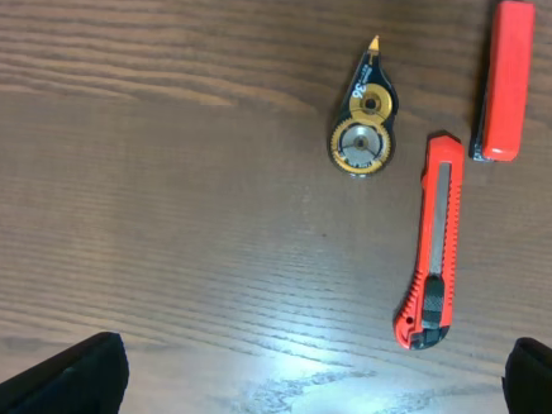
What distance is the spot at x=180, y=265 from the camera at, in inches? The depth is 12.4 in.
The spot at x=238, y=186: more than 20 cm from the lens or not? yes
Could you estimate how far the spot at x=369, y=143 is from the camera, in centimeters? Roughly 28.2 cm from the viewpoint.
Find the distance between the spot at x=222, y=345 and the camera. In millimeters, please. That's 309 mm.
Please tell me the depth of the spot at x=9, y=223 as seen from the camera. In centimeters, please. Its depth is about 33.8 cm.
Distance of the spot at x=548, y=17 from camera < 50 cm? yes
